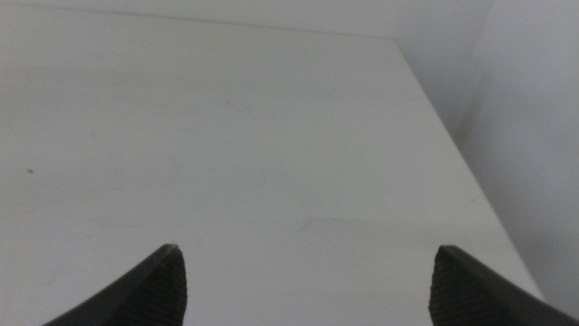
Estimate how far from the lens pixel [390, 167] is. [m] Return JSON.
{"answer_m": 0.380}
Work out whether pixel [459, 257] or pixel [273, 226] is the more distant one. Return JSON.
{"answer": "pixel [273, 226]"}
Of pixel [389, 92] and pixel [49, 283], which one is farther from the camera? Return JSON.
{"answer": "pixel [389, 92]"}
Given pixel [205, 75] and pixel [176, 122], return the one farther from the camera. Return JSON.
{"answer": "pixel [205, 75]"}
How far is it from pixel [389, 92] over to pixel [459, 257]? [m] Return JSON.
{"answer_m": 0.415}
